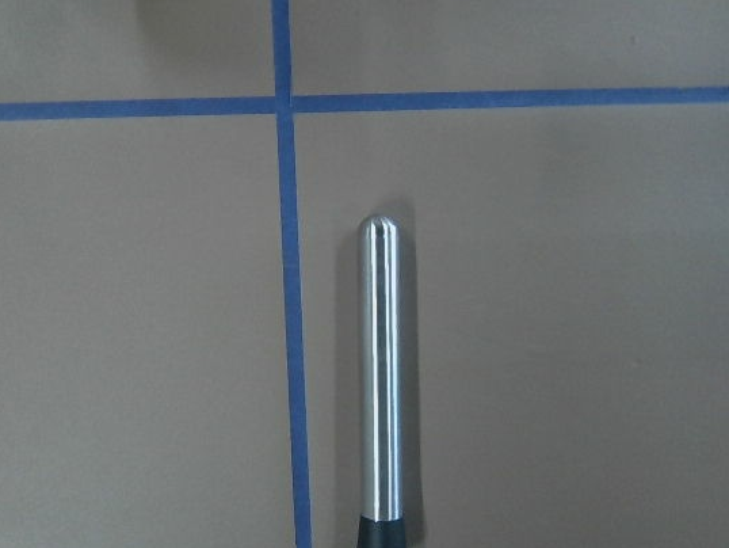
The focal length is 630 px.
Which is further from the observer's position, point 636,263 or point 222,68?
point 636,263

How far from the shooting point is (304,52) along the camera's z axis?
36.3 cm

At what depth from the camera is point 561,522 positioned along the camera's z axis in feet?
1.271

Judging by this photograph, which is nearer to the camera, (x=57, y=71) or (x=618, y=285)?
(x=57, y=71)

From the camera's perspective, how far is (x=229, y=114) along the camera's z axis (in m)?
0.361

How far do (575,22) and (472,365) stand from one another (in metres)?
0.210

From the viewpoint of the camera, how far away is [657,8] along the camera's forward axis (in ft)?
1.244

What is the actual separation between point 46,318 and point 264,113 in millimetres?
173

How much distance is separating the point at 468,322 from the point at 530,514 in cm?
12.5

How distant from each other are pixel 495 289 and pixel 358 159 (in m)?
0.112

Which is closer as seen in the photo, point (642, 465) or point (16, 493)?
point (16, 493)

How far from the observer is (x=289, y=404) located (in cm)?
37.1

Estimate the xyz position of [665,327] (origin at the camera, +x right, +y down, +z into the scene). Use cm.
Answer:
(18.2, 3.2, 38.7)

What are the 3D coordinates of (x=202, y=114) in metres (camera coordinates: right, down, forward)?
(-0.093, -0.091, 0.360)

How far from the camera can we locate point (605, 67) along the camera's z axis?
1.241ft

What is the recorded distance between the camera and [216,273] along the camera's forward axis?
0.364 m

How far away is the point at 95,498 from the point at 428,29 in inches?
13.26

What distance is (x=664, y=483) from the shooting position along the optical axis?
39.1cm

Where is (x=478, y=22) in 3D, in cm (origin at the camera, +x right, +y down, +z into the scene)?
(6.6, -14.6, 37.1)

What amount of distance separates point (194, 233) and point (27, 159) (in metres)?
0.103

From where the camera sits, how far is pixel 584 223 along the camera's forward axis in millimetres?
381
